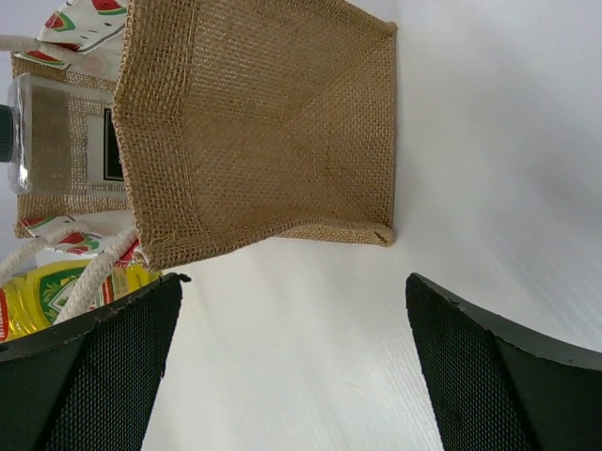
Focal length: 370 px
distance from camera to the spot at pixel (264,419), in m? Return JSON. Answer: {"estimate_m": 0.316}
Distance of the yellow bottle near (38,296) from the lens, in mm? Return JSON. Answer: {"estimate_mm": 354}
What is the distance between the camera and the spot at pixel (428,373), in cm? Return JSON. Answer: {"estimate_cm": 12.3}
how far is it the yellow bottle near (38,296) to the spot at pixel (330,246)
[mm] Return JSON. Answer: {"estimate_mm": 296}
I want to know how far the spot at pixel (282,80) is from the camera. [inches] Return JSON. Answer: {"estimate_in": 6.6}
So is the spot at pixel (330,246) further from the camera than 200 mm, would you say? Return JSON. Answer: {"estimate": true}
